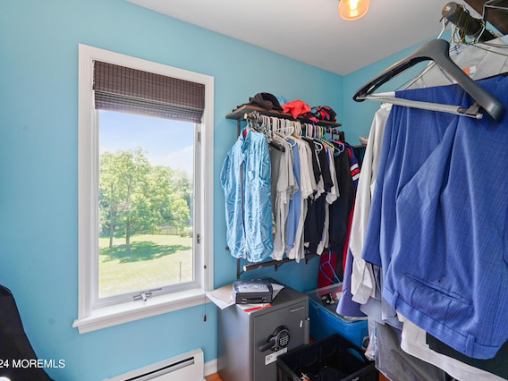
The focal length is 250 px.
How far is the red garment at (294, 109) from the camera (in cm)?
186.3
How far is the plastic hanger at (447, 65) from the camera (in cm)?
63.4
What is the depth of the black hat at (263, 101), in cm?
173.1
